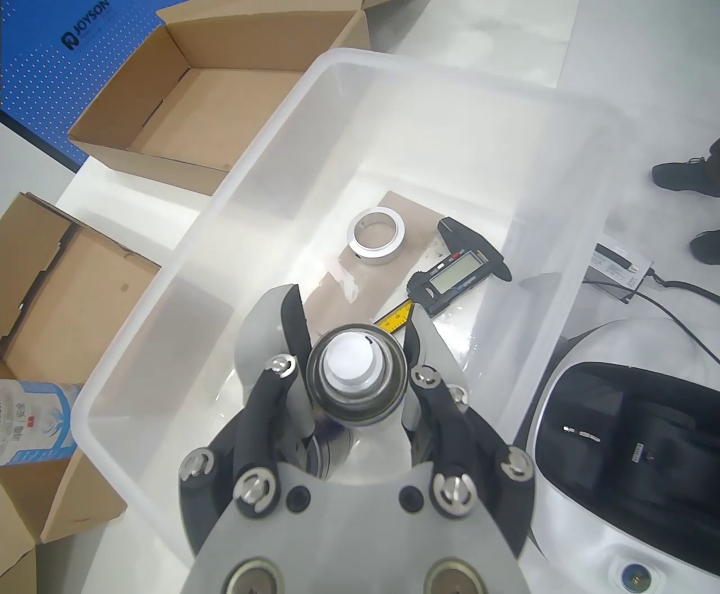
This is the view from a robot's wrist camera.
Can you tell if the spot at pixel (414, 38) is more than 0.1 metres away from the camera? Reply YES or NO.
YES
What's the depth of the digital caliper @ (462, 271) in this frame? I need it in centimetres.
Around 20.4 centimetres.
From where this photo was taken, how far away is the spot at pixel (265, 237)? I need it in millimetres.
227 millimetres.
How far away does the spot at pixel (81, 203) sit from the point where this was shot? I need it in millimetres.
The camera is 355 millimetres from the spot at pixel (81, 203).
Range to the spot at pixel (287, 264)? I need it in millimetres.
The spot at pixel (287, 264) sits about 255 millimetres away.
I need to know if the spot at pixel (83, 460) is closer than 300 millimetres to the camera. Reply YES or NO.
YES
